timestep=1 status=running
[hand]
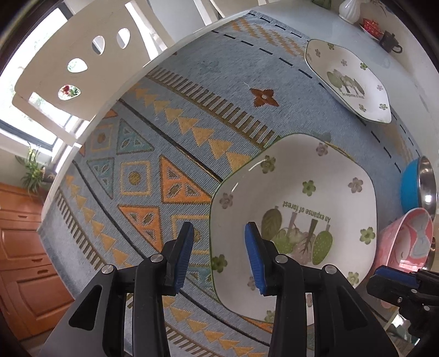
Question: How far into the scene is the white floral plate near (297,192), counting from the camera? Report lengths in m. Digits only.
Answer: 0.180

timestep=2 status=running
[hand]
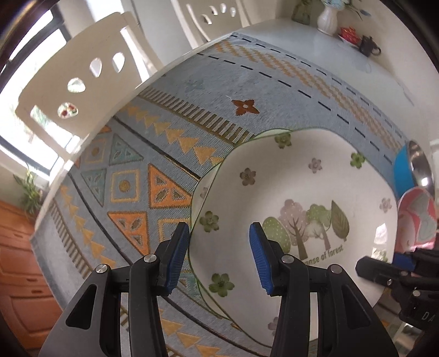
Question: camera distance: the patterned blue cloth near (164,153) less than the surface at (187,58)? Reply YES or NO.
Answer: YES

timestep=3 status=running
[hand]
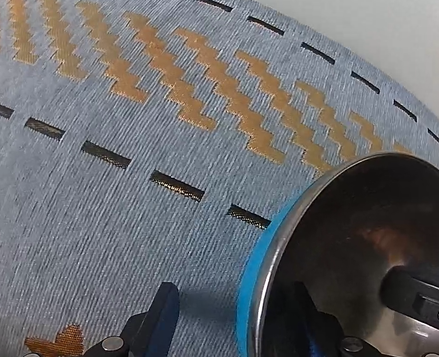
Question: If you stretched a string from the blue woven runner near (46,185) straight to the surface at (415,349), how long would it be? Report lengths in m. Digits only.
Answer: 0.249

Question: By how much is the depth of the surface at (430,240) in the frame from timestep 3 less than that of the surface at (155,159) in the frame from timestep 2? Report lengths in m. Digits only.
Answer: 0.071

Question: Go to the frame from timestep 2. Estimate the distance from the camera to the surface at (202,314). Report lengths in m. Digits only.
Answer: 0.140

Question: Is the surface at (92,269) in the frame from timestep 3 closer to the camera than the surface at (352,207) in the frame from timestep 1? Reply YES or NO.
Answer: YES

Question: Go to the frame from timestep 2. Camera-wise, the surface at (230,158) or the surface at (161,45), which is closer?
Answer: surface at (230,158)

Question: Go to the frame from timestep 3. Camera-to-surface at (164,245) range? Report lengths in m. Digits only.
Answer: 0.156

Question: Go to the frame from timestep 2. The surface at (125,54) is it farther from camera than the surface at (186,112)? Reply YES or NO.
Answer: YES

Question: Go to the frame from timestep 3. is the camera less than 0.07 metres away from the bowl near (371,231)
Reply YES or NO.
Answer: NO

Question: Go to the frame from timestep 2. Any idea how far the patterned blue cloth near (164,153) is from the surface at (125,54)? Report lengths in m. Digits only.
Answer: 0.342

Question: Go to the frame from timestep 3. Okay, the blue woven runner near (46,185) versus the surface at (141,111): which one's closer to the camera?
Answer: blue woven runner near (46,185)

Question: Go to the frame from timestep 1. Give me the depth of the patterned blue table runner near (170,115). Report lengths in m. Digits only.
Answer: 0.204

